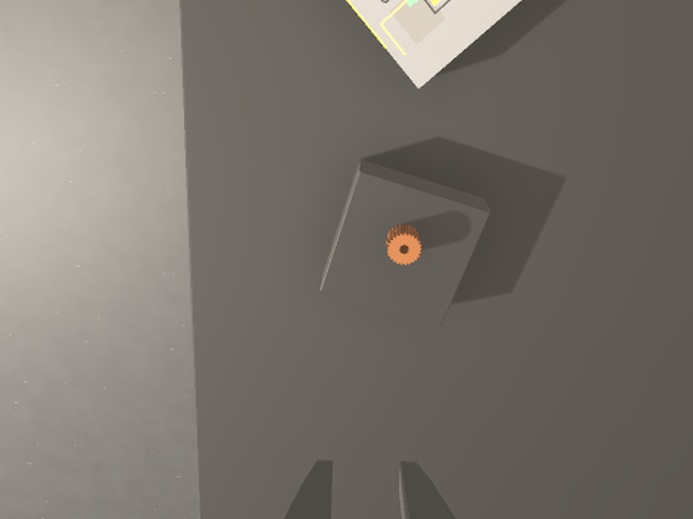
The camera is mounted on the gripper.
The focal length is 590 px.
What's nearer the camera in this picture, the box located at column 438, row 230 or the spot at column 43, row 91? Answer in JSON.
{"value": "box located at column 438, row 230"}
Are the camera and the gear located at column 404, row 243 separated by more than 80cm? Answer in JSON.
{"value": false}
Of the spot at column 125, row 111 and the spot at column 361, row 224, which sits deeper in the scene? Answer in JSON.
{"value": "spot at column 125, row 111"}
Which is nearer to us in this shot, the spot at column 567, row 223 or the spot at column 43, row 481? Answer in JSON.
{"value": "spot at column 567, row 223"}
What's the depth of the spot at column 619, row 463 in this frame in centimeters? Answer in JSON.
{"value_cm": 52.5}
